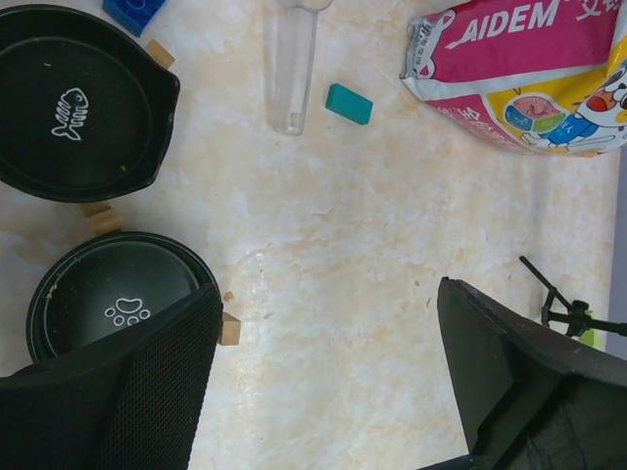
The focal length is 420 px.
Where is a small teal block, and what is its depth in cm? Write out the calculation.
Location: (346, 103)
Opposite edges: (328, 94), (371, 115)
Size in the image = √((371 - 328)² + (115 - 94)²) = 48 px
Physical size ≈ 5.3 cm
Distance from the camera = focal length × physical size / size in the image = 420 × 5.3 / 48 = 46.4 cm
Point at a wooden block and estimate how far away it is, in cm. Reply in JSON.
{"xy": [233, 323], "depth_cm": 35.1}
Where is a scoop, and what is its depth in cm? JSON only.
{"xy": [294, 100], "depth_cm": 42.3}
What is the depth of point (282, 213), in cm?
42.1
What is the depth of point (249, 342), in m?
0.407
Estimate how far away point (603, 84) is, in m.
0.404
